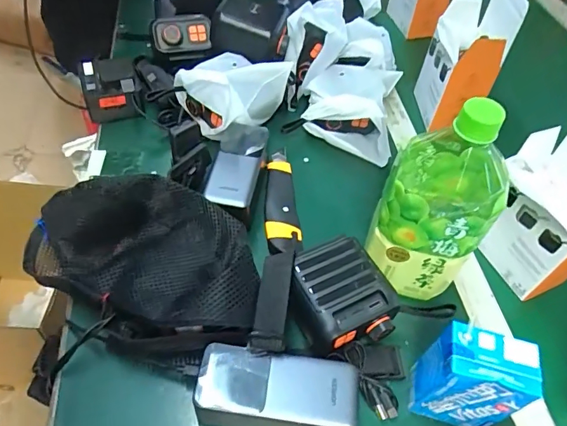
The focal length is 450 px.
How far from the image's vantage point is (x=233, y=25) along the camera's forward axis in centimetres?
56.9

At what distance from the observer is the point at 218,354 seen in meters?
0.365

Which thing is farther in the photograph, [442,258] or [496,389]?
[442,258]

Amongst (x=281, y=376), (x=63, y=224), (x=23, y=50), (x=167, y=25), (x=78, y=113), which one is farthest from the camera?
(x=23, y=50)

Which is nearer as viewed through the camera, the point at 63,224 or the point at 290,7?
the point at 63,224

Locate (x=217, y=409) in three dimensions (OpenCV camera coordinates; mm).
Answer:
(-51, 152, 346)

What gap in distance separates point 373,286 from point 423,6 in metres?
0.542

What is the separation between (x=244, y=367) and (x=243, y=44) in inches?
16.14

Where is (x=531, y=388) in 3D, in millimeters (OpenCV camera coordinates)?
(174, 123, 313)

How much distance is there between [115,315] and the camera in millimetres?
401

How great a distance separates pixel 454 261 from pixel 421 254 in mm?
30

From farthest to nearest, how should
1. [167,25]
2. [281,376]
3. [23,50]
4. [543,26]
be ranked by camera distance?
[23,50]
[543,26]
[167,25]
[281,376]

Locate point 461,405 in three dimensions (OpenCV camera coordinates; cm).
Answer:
(14.5, 15.7, 36.4)

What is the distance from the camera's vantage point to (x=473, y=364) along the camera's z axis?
0.321 meters

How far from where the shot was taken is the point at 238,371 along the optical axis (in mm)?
359

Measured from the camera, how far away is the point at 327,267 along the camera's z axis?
42.1 centimetres

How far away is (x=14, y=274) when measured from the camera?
120.3 cm

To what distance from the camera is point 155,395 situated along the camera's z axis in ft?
1.304

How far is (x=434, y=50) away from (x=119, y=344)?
0.517 metres

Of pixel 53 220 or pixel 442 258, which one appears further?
pixel 53 220

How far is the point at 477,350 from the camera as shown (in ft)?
1.071

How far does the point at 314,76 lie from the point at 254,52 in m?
0.086

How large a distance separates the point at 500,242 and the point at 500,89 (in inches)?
22.69
